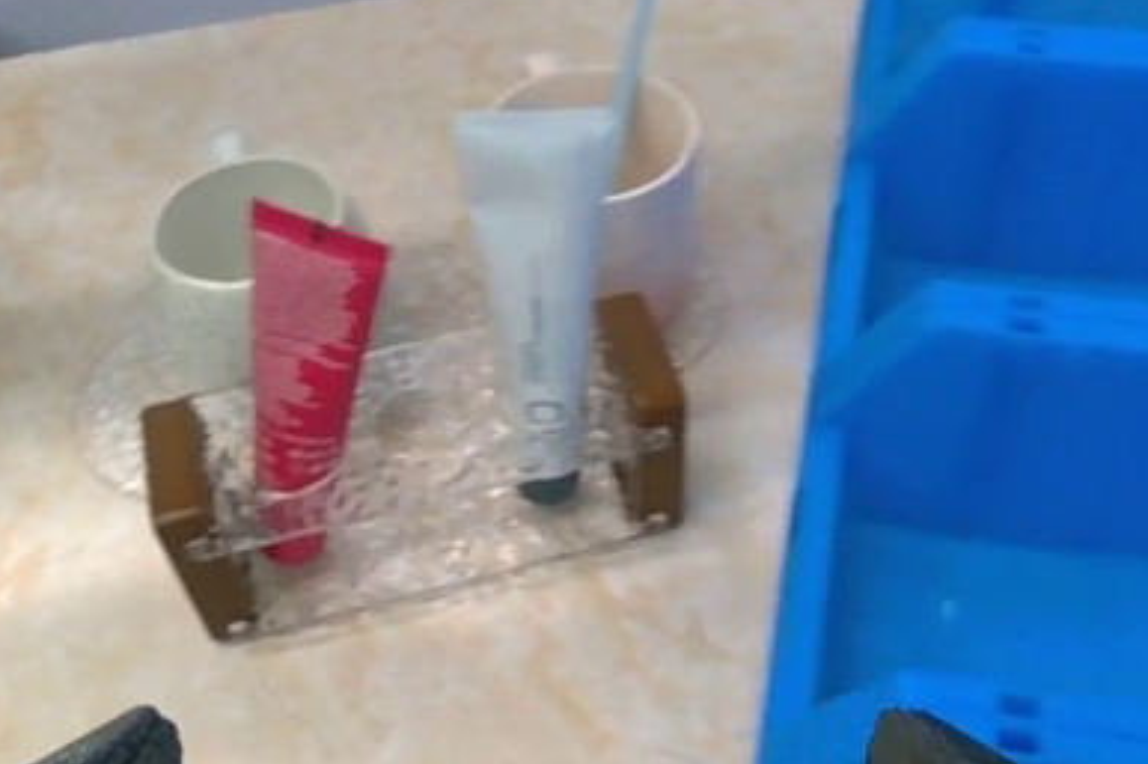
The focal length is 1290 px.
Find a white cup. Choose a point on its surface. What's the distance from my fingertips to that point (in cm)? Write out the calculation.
Where the fingertips would meet: at (531, 739), depth ≈ 14.9 cm
White cup: at (200, 224), depth ≈ 51.7 cm
Forward = object depth − fingertip depth = 51.7 − 14.9 = 36.8 cm
Right of the fingertips ≈ -14.3 cm
Down from the fingertips ≈ -15.6 cm
Total distance = √(forward² + right² + down²) = √(36.8² + (-14.3)² + (-15.6)²) = 42.5 cm
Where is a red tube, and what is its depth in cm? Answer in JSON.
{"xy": [316, 263], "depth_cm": 39.7}
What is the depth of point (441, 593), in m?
0.50
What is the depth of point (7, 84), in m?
0.71
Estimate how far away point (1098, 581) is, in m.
0.49
